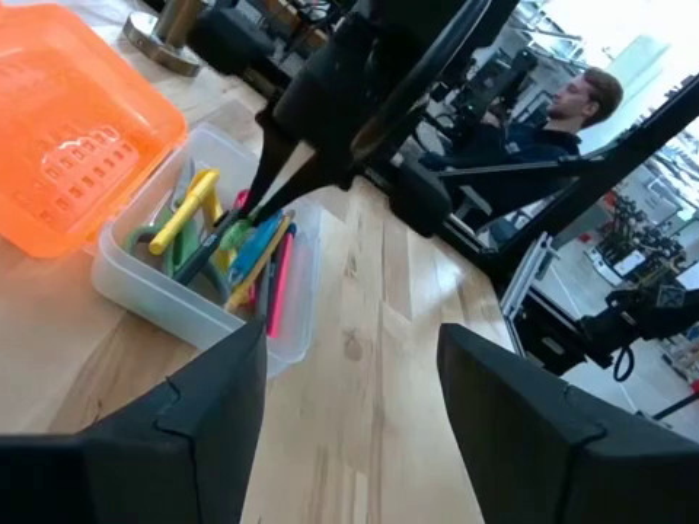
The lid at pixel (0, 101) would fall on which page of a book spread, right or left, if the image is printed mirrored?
Right.
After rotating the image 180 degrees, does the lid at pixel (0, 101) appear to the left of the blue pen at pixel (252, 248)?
No.
